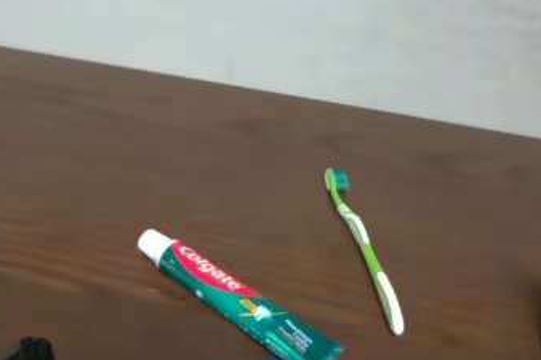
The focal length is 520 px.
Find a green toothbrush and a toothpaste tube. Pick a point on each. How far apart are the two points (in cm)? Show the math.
Green toothbrush: at (336, 178), depth ≈ 45.3 cm
Toothpaste tube: at (308, 351), depth ≈ 29.2 cm
Gap in the image plane ≈ 10.1 cm
Depth gap = 45.3 - 29.2 = 16.1 cm
Straight-line distance = sqrt(gap in the image plane^2 + depth gap^2) = sqrt(10.1^2 + 16.1^2) = 19.0 cm
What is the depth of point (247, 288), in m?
0.316
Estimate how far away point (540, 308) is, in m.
0.374
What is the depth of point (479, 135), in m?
0.612
